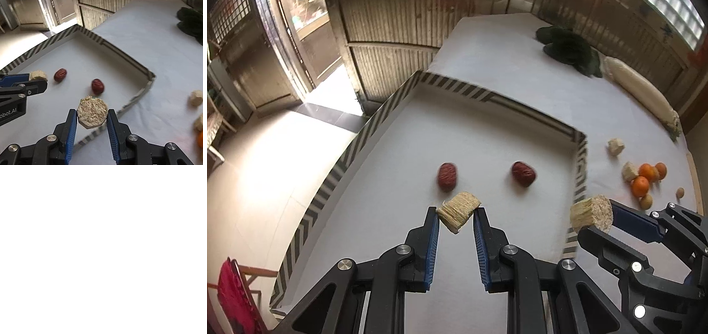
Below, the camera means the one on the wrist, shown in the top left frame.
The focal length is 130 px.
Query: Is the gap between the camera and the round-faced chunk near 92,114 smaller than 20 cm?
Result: Yes
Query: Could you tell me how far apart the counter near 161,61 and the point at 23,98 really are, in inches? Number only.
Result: 10.0
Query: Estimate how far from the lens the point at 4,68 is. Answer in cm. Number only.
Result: 22.2
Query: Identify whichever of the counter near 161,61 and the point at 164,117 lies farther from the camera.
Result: counter near 161,61
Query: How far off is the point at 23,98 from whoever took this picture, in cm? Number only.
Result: 9.6
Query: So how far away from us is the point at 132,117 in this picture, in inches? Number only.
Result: 7.5
